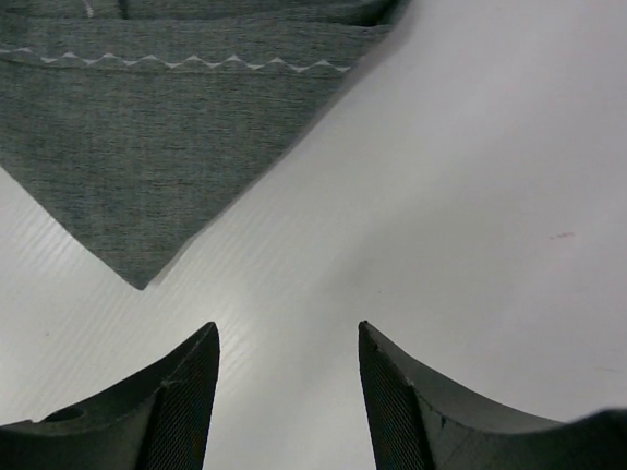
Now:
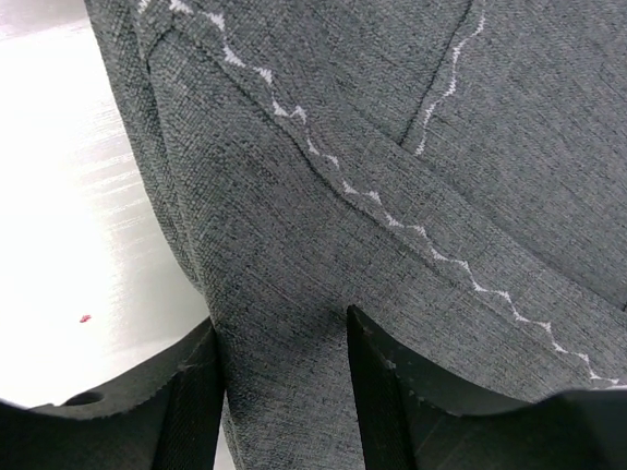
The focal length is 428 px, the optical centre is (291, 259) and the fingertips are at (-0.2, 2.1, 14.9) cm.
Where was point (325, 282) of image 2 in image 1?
[70, 118]
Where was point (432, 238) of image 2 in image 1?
[120, 54]
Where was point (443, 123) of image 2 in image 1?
out of view
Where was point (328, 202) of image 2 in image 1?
[41, 74]
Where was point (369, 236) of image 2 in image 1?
[82, 78]
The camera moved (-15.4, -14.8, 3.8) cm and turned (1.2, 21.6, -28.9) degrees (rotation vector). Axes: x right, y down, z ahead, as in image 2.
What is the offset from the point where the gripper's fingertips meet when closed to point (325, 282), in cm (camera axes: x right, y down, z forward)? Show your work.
Match in image 1: (70, 118)
Lens distortion: small
Corrected for the turn = (70, 118) rotated by (-1.2, -21.6, 28.9) degrees = (-46, -70)
Disparity in x = -46 - 325 = -371 px
Pixels from centre = -46 - 291 = -337 px
Depth = (focal length * move right - pixels from centre * move ahead) / disparity = (428 * (-15.4) - (-337) * 3.8) / (-371) = (-6591.2 - (-1280.6)) / (-371) = -5310.6 / (-371) = 14.3 cm
Right of the camera = (x - centre x) * depth / focal length = (325 - 291) * 14.3 / 428 = 1.1 cm
Down from the camera = (y - centre y) * depth / focal length = (282 - 259) * 14.3 / 428 = 0.8 cm
Offset = (right, down, depth) - fingertips = (1.1, 0.8, 14.3) - (-0.2, 2.1, 14.9) = (1.3, -1.3, -0.6) cm
Between the fingers? maybe
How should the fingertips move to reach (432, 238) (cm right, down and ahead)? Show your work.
Match in image 1: (120, 54)
Lens distortion: small
Corrected for the turn = (120, 54) rotated by (-1.2, -21.6, 28.9) degrees = (60, -86)
Disparity in x = 60 - 432 = -372 px
Pixels from centre = 60 - 291 = -231 px
Depth = (focal length * move right - pixels from centre * move ahead) / disparity = (428 * (-15.4) - (-231) * 3.8) / (-372) = (-6591.2 - (-877.8)) / (-372) = -5713.4 / (-372) = 15.4 cm
Right of the camera = (x - centre x) * depth / focal length = (432 - 291) * 15.4 / 428 = 5.1 cm
Down from the camera = (y - centre y) * depth / focal length = (238 - 259) * 15.4 / 428 = -0.8 cm
Offset = (right, down, depth) - fingertips = (5.1, -0.8, 15.4) - (-0.2, 2.1, 14.9) = (5.3, -2.9, 0.5) cm
Between the fingers? no
